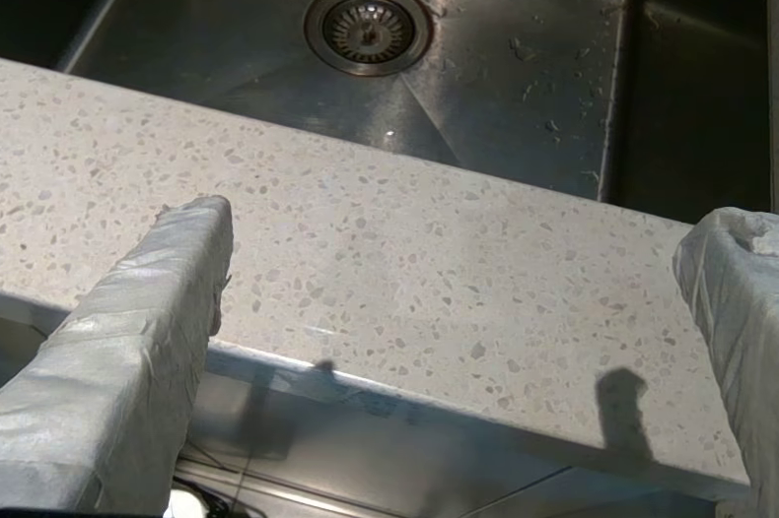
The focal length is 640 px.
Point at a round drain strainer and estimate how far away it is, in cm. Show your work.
Pixel: (369, 27)
Edges: (306, 18), (428, 38)
Apparent size = sqrt((428 - 306)^2 + (38 - 18)^2) = 124 px
Physical size ≈ 11.4 cm
Distance = focal length * physical size / apparent size = 640 * 11.4 / 124 = 58.8 cm
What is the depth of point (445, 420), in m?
0.23
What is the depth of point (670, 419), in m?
0.22
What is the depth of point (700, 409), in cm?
21.9
